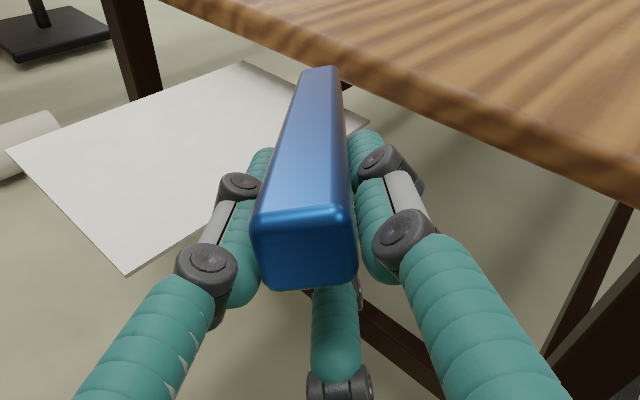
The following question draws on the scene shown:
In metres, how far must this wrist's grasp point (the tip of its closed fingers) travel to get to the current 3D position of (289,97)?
0.46

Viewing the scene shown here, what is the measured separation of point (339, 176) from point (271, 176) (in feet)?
0.07

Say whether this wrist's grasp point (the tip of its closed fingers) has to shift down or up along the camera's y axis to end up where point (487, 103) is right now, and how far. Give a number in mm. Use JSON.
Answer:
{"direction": "up", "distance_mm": 95}

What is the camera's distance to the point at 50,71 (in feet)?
7.20

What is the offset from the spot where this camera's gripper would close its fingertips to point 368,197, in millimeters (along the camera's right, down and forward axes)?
(13, 2, -49)

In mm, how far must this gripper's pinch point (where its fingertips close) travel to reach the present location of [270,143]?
356

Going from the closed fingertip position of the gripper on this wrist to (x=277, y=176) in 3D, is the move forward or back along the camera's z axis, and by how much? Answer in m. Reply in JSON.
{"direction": "back", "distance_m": 0.050}

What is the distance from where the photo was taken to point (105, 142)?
0.49m

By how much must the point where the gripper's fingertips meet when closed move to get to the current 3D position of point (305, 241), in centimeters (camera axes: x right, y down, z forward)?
(-0.4, 1.2, -7.0)

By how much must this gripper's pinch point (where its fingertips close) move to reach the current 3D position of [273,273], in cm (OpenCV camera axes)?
(-1.2, 2.1, -6.5)

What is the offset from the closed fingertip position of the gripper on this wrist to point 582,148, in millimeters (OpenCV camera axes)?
(237, -44, 206)

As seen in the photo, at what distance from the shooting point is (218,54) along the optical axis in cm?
245.9

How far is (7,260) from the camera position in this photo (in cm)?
127.5

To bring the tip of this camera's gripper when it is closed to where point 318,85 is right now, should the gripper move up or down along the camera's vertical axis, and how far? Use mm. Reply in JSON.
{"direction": "up", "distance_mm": 57}

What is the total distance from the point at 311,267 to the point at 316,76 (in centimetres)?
16.5

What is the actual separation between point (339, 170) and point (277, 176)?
18 mm

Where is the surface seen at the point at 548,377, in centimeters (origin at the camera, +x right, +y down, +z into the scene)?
(3.0, 2.4, 5.5)

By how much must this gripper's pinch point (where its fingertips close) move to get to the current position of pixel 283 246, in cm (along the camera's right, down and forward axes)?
(-1.0, 1.4, -6.9)

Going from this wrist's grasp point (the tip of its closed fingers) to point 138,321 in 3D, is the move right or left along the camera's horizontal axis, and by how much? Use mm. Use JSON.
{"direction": "left", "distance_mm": 37}

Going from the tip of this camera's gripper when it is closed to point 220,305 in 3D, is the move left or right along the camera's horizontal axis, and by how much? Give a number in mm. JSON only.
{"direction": "left", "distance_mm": 25}
